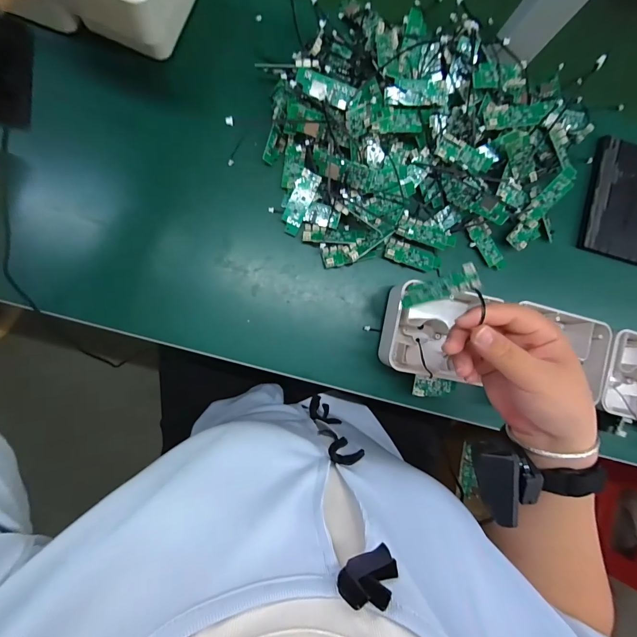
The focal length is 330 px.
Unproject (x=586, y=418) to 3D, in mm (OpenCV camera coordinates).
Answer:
(207, 77, 261)

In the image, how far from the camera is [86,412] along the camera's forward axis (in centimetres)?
70.4

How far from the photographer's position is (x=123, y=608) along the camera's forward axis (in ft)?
0.50

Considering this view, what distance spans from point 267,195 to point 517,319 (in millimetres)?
283

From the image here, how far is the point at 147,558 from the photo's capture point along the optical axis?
171mm

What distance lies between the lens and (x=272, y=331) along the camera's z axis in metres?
0.38

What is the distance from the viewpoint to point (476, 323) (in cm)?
25.4

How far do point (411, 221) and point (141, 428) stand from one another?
761 millimetres

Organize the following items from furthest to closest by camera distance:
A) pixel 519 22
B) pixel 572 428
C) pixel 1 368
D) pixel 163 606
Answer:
pixel 1 368 > pixel 519 22 > pixel 572 428 > pixel 163 606

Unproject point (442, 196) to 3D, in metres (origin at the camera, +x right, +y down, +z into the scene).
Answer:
(0.147, -0.145, 0.395)

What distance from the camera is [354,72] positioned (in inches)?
14.37

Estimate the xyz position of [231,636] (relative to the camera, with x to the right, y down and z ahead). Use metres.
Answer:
(-0.042, 0.152, 0.160)

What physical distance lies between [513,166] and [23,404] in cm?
87.0

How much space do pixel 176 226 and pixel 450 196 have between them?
1.069 feet

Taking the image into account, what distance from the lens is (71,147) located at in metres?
0.37

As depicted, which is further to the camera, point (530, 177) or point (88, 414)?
point (88, 414)

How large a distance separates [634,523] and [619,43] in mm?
1535

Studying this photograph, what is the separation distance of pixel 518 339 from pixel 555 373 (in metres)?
0.03

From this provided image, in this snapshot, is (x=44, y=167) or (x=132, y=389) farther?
(x=132, y=389)

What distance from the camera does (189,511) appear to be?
0.646ft

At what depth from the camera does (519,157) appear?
375 millimetres

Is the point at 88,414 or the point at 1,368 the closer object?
the point at 1,368

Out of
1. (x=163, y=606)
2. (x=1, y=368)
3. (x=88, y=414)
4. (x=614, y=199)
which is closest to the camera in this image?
(x=163, y=606)
